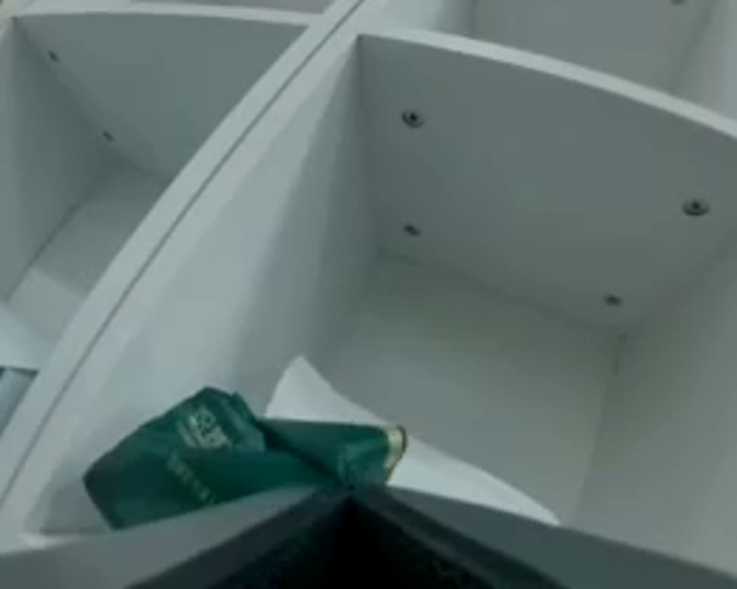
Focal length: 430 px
estimated depth of point <534, 307>: 40 cm
point <435, 191> depth: 32 cm
distance point <276, 140> to point <562, 346>: 31 cm
less depth (point <562, 346> vs point <236, 301>): Point <236, 301>
nearer to lens (point <233, 69> / point <276, 140>): Point <276, 140>
point <171, 301> depth from viewpoint: 17 cm
